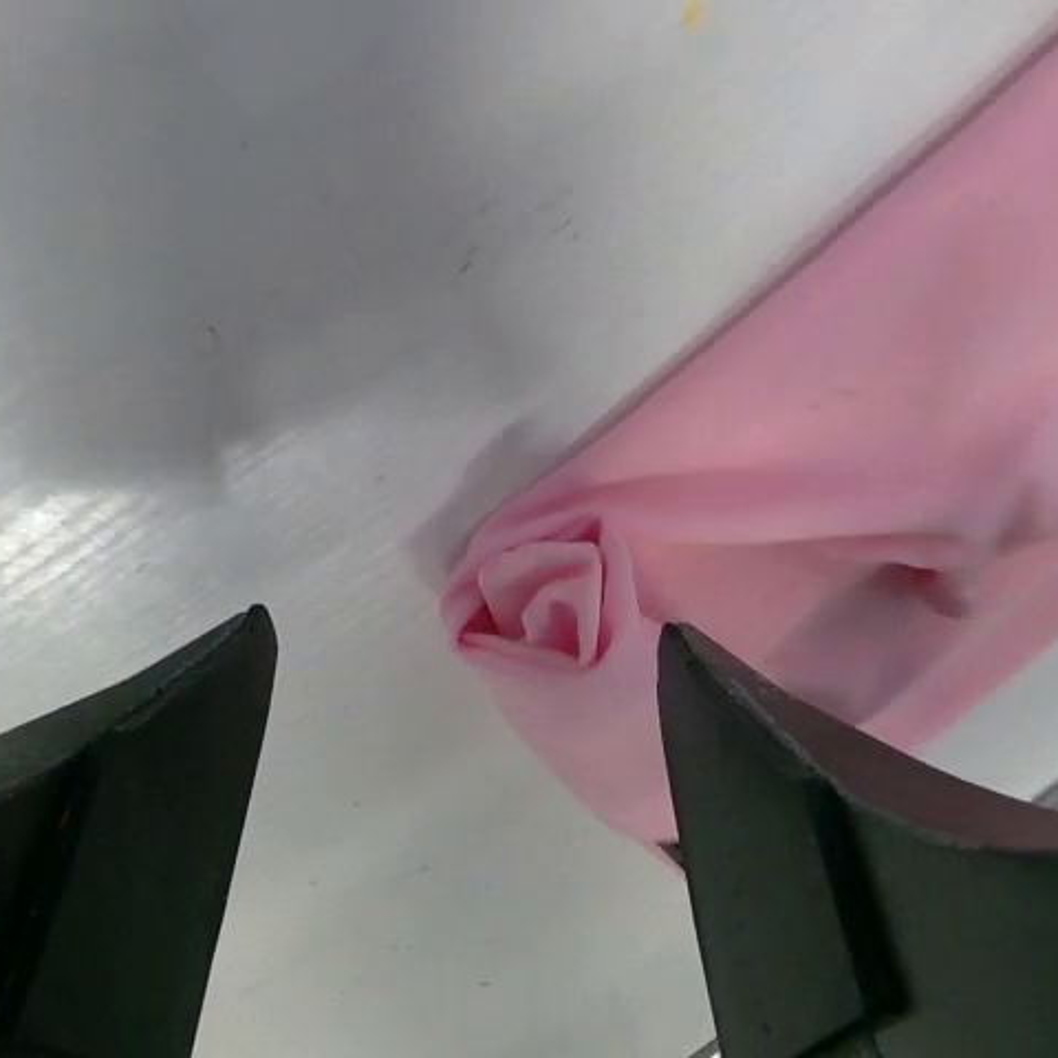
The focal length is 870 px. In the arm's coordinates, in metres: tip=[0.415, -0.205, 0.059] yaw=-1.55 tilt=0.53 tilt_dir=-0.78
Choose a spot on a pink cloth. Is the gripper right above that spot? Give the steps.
Pink cloth: pixel (940, 441)
Spot straight below the gripper: (392, 520)
Offset right in the image ≈ 0.154 m
Offset up in the image ≈ -0.003 m
Image right, in the arm's axes = (cos(yaw), sin(yaw)) = (cos(-1.55), sin(-1.55)) = (0.021, -1.000)
Image up, in the arm's axes = (-sin(yaw), cos(yaw)) = (1.000, 0.021)
Move = offset right * image right + offset up * image up = 0.154 * (0.021, -1.000) + (-0.003) * (1.000, 0.021) = (0.000, -0.154) m
Goal = tip + move = (0.415, -0.205) + (0.000, -0.154) = (0.415, -0.359) m
Distance to move = sqrt(0.000^2 + (-0.154)^2) = 0.154 m
Lined up (within 0.02 m)? 0.154 >= 0.02, so no
